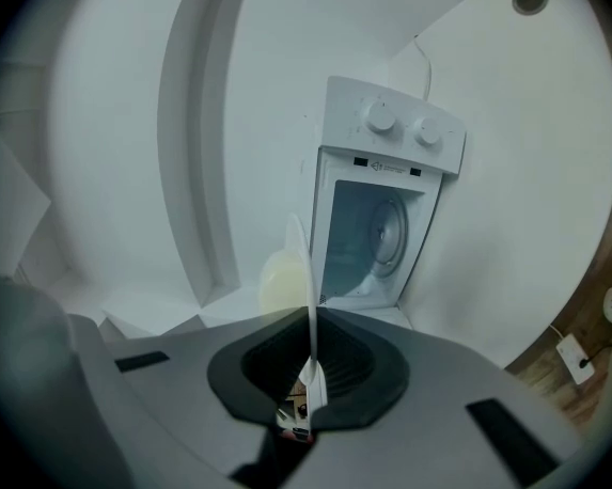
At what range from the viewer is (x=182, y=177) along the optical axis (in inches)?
19.35

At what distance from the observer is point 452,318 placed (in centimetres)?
21.5

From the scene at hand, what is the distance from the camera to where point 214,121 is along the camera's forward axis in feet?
1.453

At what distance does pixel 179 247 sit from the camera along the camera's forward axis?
530 mm

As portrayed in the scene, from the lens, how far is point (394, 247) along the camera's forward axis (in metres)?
0.348

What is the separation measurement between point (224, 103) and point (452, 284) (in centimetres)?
81.6

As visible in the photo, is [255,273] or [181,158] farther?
[255,273]

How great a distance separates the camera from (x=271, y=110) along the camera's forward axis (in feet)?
1.431

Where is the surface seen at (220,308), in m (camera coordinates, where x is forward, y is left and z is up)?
(0.692, 0.399, -0.299)

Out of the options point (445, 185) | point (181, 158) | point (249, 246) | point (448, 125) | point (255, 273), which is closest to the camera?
point (448, 125)

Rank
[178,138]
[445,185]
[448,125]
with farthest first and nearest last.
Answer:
[178,138]
[445,185]
[448,125]

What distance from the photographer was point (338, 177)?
234 mm

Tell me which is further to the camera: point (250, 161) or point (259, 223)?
point (259, 223)

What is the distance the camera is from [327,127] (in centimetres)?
17.1

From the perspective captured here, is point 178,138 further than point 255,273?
No

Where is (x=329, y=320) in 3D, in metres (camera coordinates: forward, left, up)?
(0.092, -0.014, -0.046)

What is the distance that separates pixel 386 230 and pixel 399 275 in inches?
4.88

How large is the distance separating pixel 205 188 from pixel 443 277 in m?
0.790

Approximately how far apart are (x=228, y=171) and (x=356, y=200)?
1.568 feet

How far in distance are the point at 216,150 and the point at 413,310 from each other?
79.0 cm

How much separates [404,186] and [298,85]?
49.7cm

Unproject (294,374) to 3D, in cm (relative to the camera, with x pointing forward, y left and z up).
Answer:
(9.0, 0.9, -8.4)

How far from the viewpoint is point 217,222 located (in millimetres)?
640
